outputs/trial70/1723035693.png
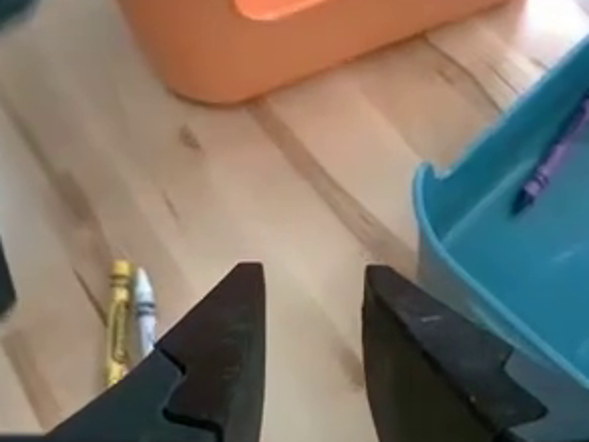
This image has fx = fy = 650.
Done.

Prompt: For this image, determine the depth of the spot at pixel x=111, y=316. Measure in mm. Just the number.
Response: 296

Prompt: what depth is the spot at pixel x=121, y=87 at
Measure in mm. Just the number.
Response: 354

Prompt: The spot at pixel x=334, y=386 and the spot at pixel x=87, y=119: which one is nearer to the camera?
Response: spot at pixel x=334, y=386

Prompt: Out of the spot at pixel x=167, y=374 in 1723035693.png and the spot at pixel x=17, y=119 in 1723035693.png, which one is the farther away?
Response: spot at pixel x=17, y=119 in 1723035693.png

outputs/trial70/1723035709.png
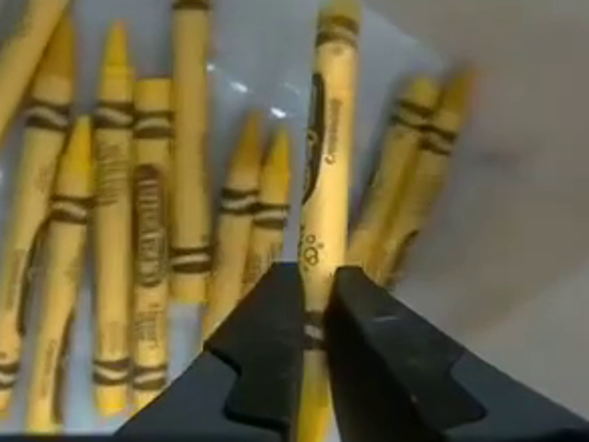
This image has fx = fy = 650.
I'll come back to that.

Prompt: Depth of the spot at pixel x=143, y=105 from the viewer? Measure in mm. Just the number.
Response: 147

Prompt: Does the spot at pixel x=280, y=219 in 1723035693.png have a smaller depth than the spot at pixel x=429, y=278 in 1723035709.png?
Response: No

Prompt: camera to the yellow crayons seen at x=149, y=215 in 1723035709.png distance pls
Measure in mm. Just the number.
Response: 152

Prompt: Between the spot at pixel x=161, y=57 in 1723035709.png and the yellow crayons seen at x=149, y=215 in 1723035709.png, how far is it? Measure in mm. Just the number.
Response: 37

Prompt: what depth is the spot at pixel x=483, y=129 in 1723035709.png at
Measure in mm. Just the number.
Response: 164

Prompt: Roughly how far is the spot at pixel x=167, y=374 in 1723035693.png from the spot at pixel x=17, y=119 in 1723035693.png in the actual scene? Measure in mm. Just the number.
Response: 318

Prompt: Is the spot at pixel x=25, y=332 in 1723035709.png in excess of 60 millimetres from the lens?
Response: Yes

